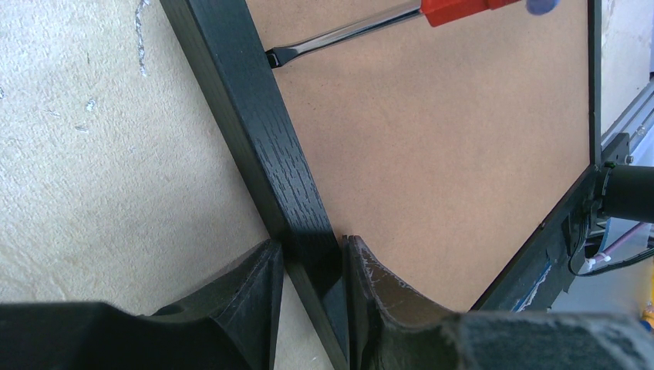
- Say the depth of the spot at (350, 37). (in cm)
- 13.9 cm.
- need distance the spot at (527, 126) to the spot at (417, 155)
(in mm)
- 131 mm.
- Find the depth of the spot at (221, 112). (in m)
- 0.120 m.
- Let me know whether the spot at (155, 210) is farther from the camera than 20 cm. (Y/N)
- N.
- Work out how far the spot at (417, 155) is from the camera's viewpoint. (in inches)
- 6.9 in.
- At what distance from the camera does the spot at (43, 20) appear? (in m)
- 0.096 m.
